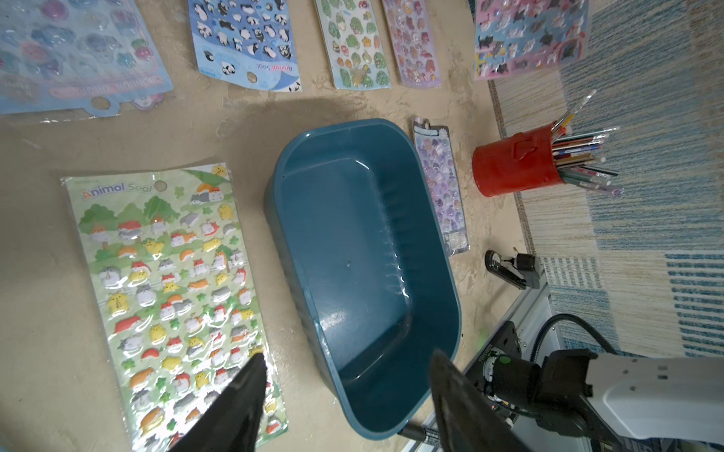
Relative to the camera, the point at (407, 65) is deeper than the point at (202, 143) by 6.2 inches.
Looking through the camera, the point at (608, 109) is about 17.4 inches away.
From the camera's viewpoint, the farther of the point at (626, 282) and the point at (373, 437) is the point at (626, 282).
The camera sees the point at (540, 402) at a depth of 12.7 inches.
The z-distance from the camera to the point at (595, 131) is 15.0 inches.
